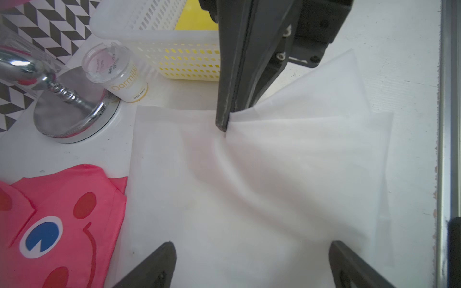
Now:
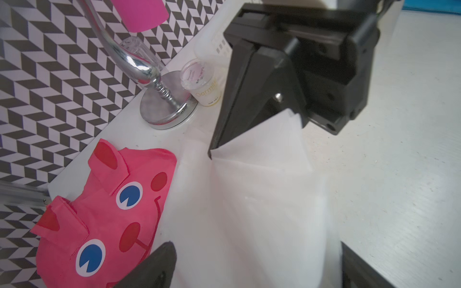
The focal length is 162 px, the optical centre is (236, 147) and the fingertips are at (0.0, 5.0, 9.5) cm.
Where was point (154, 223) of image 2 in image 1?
[89, 259]
